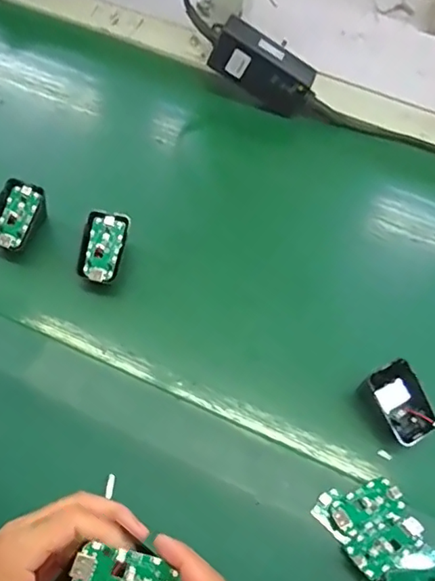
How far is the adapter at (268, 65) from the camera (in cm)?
58.2
